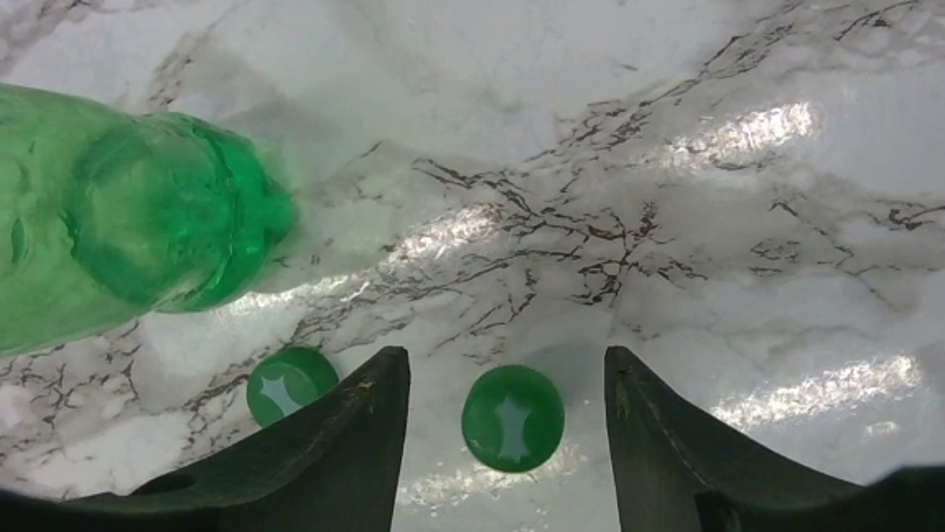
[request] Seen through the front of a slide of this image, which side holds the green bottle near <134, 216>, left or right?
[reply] left
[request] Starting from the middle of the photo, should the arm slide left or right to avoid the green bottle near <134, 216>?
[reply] right
